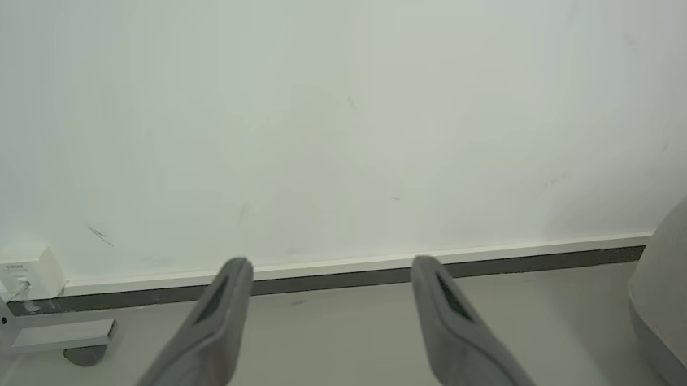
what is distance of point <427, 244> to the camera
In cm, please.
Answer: 78.4cm
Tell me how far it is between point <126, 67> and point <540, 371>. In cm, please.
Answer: 79.1cm
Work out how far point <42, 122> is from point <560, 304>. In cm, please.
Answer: 95.0cm
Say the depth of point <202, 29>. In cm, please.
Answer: 57.3cm
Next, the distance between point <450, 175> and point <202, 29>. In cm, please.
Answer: 45.7cm
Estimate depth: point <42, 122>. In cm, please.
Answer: 60.2cm
